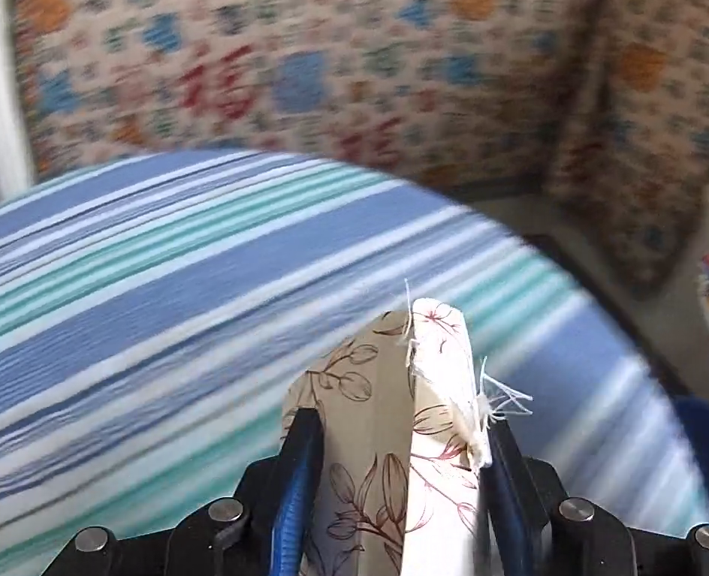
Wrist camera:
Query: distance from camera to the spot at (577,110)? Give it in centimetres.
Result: 68.1 centimetres.
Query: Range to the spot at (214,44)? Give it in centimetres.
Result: Somewhere near 50.3 centimetres.
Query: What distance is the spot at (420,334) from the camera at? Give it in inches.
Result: I'd say 4.4 inches.
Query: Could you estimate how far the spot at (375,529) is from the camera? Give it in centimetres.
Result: Depth: 8.2 centimetres.
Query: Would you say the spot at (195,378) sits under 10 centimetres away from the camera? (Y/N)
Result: N
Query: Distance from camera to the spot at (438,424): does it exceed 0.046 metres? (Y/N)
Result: Y
